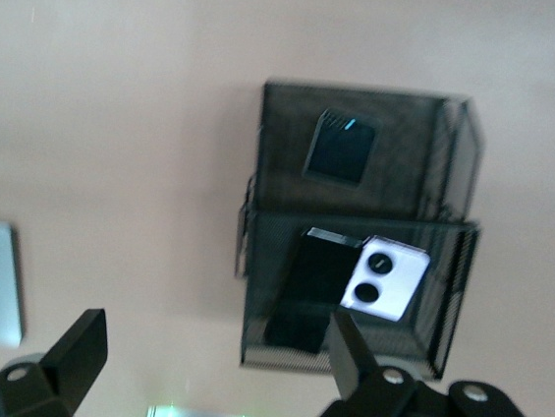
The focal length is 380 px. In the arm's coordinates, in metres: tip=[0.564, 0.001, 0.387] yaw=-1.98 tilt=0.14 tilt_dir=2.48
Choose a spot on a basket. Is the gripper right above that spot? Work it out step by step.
Basket: at (361, 92)
Where the gripper would land: (245, 156)
Error right in the picture: about 0.159 m
Error up in the picture: about 0.086 m
Picture right, in the arm's axes = (cos(yaw), sin(yaw)) = (cos(-1.98), sin(-1.98)) = (-0.398, -0.917)
Picture up, in the arm's axes = (-sin(yaw), cos(yaw)) = (0.917, -0.398)
Move = error right * picture right + error up * picture up = 0.159 * (-0.398, -0.917) + 0.086 * (0.917, -0.398) = (0.016, -0.180) m
New position = tip + move = (0.564, 0.001) + (0.016, -0.180) = (0.580, -0.179) m
Length of the move = sqrt(0.016^2 + (-0.180)^2) = 0.181 m
Lined up (within 0.02 m)? 0.181 >= 0.02, so no
